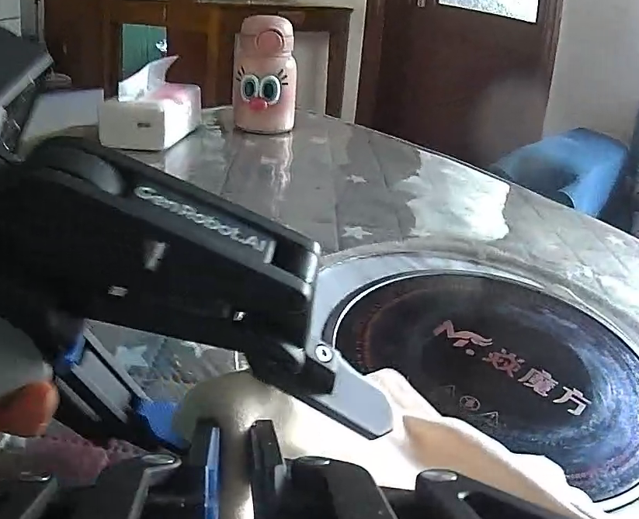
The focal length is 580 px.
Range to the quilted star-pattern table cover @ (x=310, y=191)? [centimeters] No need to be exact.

57 cm

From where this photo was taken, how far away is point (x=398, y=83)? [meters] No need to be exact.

2.55 m

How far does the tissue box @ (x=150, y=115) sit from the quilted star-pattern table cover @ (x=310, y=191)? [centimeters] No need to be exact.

21 cm

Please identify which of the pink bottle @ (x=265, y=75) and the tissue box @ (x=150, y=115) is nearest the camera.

The tissue box

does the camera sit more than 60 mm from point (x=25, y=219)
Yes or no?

Yes

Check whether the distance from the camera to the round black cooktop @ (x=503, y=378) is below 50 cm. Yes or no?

Yes

